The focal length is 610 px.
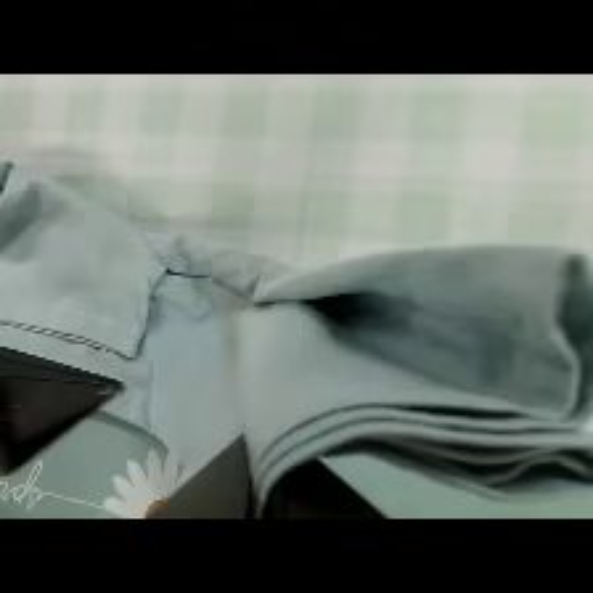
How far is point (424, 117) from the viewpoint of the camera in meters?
0.461

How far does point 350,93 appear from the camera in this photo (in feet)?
1.583

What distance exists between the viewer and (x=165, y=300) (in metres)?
0.489

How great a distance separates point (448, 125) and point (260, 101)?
154 millimetres

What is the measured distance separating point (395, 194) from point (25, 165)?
34.7 centimetres

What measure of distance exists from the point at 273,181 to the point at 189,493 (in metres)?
0.388

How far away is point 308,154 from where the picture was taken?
19.27 inches

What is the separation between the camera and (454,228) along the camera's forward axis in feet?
1.464

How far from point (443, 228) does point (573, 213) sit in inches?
3.36

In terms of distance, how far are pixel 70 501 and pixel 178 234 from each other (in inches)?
9.47

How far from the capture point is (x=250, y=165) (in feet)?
1.655

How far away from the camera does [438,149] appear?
456 mm

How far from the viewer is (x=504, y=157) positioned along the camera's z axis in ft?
1.444

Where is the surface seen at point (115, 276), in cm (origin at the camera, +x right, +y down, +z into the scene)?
(-11.7, -4.4, 49.8)

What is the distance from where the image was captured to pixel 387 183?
0.465m

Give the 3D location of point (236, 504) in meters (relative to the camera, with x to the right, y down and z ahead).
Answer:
(-0.005, 0.041, 0.144)

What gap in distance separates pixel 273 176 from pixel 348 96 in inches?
3.33

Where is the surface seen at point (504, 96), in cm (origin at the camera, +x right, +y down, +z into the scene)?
(18.0, -17.0, 44.4)
